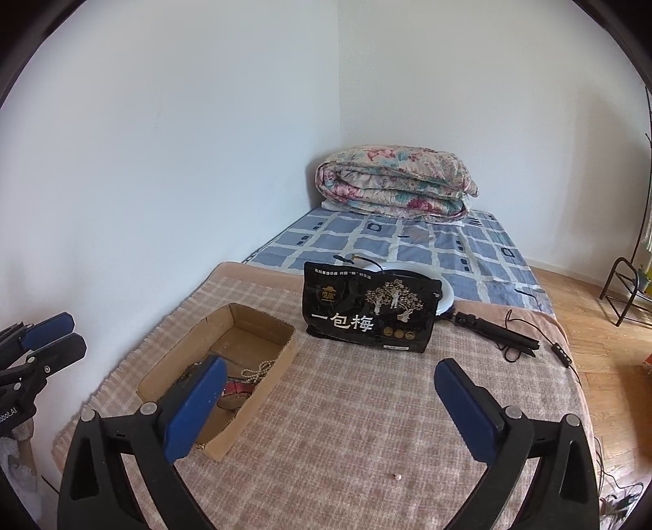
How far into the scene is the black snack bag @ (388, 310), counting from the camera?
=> 42.3 cm
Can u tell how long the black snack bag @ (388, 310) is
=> 23.5 cm
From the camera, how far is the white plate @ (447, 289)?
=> 56.5 cm
